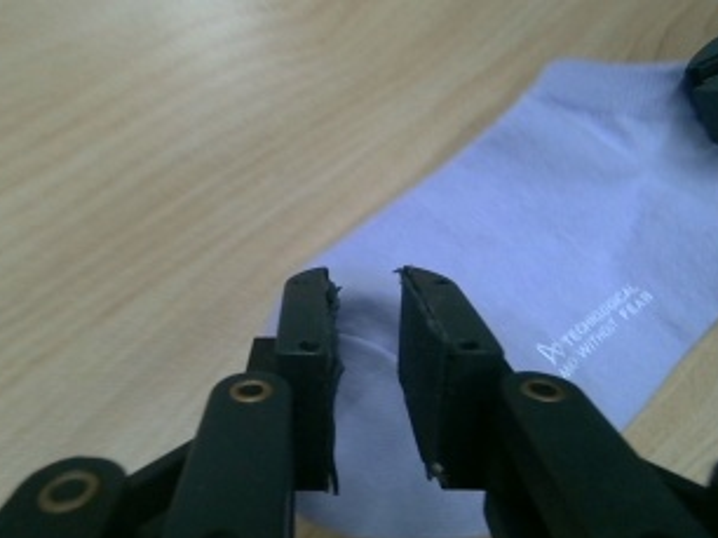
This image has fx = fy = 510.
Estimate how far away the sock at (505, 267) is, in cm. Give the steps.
Physical size ≈ 8.6 cm
Edge pixels: (432, 175), (628, 421)
Apparent size = √((628 - 432)² + (421 - 175)²) = 315 px
Distance from the camera = focal length · physical size / apparent size = 510 · 8.6 / 315 = 13.9 cm
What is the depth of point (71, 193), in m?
0.153
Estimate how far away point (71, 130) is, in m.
0.164
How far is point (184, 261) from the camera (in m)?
0.145
